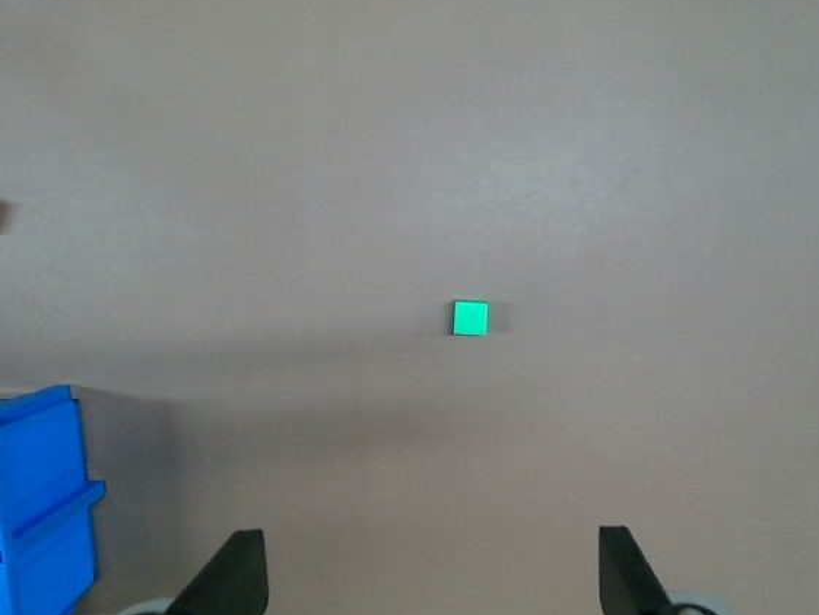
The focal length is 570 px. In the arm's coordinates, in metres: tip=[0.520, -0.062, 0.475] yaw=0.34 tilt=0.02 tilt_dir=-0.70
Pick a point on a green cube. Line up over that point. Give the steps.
Green cube: pixel (470, 319)
Spot straight below the gripper: (452, 331)
Error right in the image ≈ 0.020 m
Error up in the image ≈ 0.013 m
Image right, in the arm's axes = (cos(yaw), sin(yaw)) = (cos(0.34), sin(0.34)) = (0.943, 0.333)
Image up, in the arm's axes = (-sin(yaw), cos(yaw)) = (-0.333, 0.943)
Move = error right × image right + error up × image up = 0.020 × (0.943, 0.333) + 0.013 × (-0.333, 0.943) = (0.015, 0.019) m
New position = tip + move = (0.520, -0.062) + (0.015, 0.019) = (0.535, -0.043) m
Length of the move = √(0.015² + 0.019²) = 0.024 m
Lined up to begin with (within 0.02 m)? 0.024 ≥ 0.02, so no
